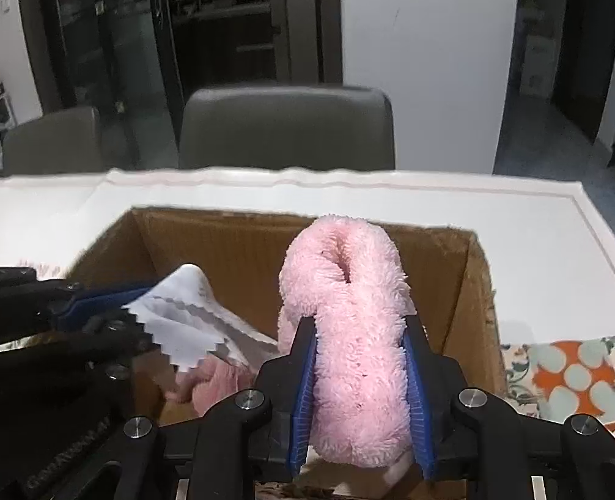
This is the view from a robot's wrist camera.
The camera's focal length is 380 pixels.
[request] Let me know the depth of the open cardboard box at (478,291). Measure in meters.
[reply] Somewhere near 0.169m.
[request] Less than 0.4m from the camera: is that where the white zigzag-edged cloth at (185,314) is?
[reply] yes
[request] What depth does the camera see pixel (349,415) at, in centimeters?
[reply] Estimated at 8.9cm.
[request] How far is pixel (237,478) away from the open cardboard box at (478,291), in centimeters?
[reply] Roughly 14.9cm in a straight line.
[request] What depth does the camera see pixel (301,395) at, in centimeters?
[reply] 8.1cm or so.
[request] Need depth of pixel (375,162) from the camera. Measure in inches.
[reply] 21.3in from the camera.
